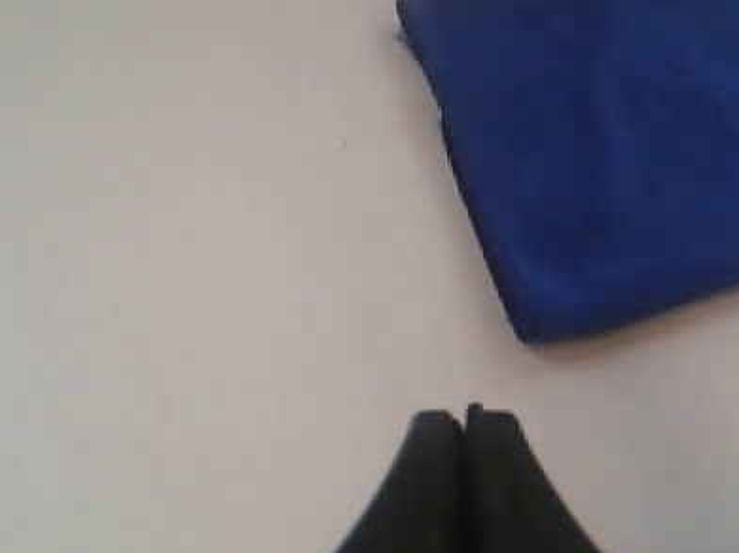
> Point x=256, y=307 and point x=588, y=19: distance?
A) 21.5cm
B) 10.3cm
A) 21.5cm
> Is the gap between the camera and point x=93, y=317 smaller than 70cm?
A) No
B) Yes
B) Yes
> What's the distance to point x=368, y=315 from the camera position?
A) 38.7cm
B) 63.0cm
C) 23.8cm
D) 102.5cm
A) 38.7cm
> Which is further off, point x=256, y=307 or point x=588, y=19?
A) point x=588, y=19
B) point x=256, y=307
A) point x=588, y=19
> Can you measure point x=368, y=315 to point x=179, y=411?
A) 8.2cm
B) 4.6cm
A) 8.2cm
